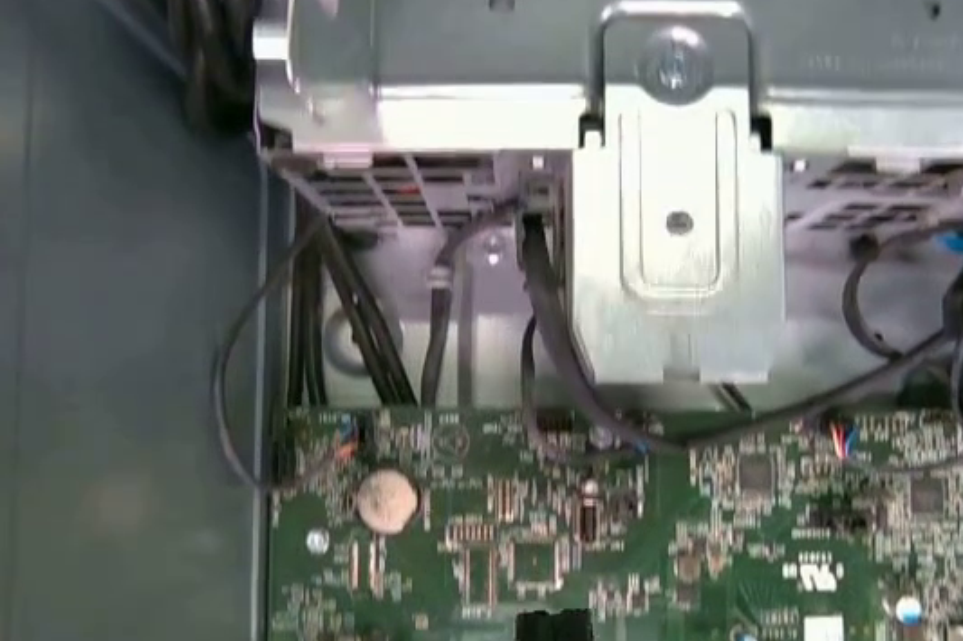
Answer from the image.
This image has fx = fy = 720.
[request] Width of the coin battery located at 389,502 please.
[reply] 21 mm
